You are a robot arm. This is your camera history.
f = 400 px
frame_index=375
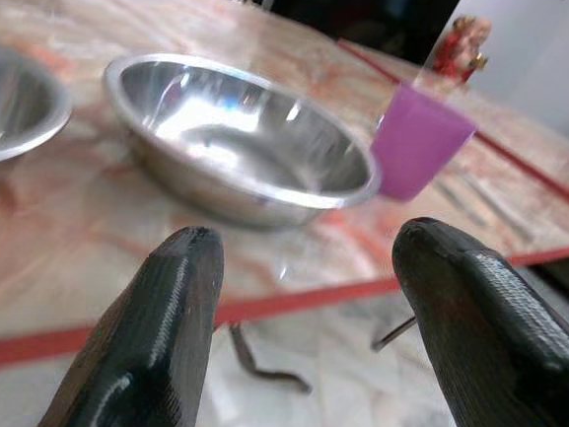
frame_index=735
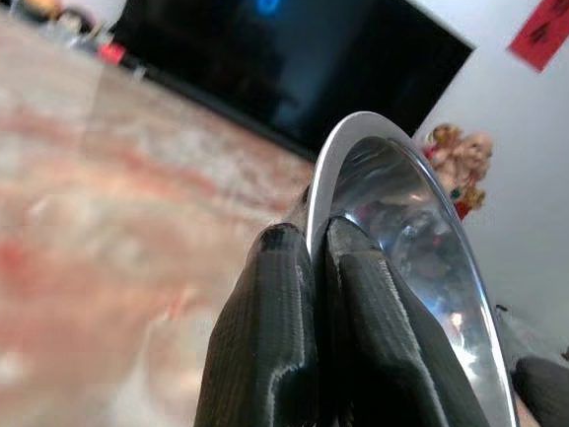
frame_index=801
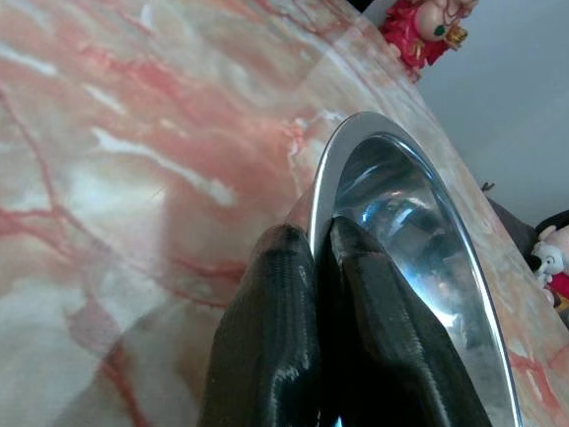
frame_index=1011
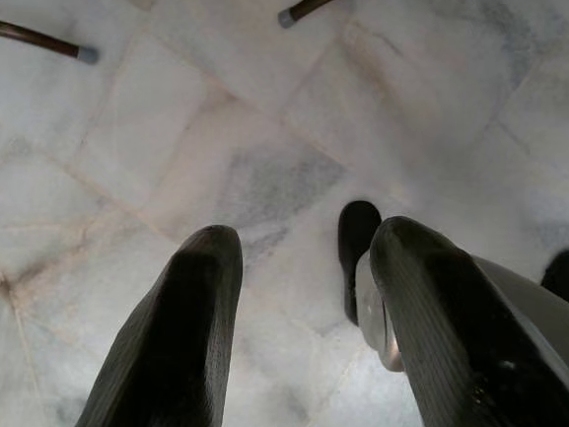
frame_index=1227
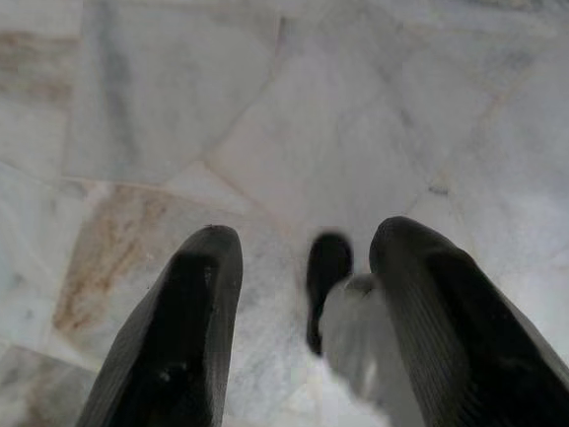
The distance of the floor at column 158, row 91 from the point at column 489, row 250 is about 61 centimetres.
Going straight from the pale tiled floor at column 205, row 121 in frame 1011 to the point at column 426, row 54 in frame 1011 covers 37 centimetres.
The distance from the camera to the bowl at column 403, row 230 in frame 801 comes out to 20 centimetres.
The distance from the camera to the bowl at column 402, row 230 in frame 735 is 19 centimetres.
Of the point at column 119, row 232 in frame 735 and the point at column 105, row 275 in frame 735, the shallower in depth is the point at column 105, row 275 in frame 735.
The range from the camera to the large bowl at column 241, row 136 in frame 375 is 28 centimetres.
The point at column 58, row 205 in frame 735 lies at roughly 31 centimetres from the camera.
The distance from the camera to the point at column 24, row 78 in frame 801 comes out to 16 centimetres.
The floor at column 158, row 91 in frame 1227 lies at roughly 67 centimetres from the camera.
